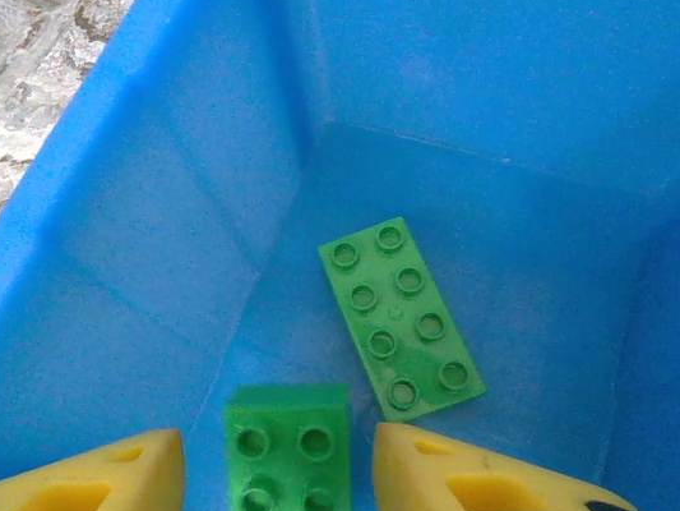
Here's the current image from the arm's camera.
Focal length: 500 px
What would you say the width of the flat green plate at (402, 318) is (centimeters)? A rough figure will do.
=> 3 cm.
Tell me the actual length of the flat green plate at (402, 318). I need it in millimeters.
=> 62 mm.
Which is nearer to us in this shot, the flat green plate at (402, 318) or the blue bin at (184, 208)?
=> The blue bin.
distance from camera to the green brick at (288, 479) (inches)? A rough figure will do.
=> 4 in.
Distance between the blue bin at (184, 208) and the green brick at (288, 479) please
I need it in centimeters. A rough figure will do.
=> 7 cm.
